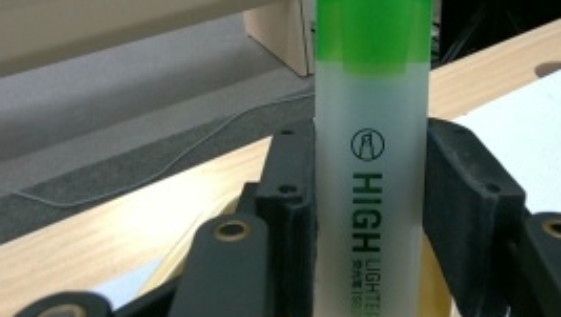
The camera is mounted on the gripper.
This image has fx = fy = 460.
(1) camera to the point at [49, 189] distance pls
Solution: 154.2 centimetres
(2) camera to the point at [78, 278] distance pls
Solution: 31.8 centimetres
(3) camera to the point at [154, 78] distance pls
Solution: 201.8 centimetres
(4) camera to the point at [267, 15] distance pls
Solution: 191.7 centimetres
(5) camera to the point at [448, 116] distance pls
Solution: 39.3 centimetres
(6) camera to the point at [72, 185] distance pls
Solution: 154.5 centimetres
